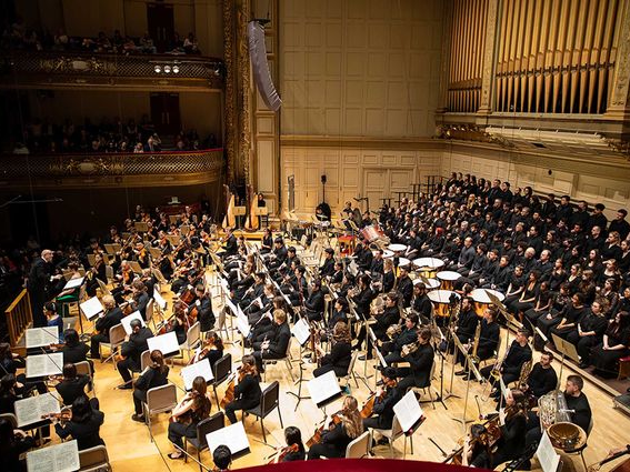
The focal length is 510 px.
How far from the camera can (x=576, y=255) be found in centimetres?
1011

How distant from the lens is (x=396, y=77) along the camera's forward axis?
18945 mm

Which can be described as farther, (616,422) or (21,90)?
(21,90)

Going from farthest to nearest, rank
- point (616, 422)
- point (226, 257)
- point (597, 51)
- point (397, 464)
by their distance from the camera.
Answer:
point (226, 257) > point (597, 51) > point (616, 422) > point (397, 464)

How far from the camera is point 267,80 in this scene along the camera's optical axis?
14993mm

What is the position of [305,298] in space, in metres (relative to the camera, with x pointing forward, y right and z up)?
(10.88, -0.21, -1.33)

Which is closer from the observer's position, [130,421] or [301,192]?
[130,421]

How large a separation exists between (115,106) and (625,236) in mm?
17280

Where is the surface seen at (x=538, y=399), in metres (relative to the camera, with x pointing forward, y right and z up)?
(6.56, 2.91, -2.13)

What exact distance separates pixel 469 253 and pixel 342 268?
3.08 metres

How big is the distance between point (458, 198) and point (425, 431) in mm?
10009

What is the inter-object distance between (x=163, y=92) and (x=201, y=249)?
8.28 meters

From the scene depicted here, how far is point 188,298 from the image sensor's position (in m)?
9.85

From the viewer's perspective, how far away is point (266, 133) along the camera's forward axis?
1879 centimetres

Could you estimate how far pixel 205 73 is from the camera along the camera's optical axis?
1763cm

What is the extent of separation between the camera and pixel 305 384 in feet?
27.9

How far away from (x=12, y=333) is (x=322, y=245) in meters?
8.79

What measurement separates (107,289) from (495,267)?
8341 millimetres

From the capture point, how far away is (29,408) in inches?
243

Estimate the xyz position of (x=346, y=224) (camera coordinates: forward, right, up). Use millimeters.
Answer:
(15621, 959, 342)

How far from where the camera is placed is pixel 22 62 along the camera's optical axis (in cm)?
1566

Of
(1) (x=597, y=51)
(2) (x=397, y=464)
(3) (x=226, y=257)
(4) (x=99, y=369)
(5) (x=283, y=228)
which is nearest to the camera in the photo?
(2) (x=397, y=464)
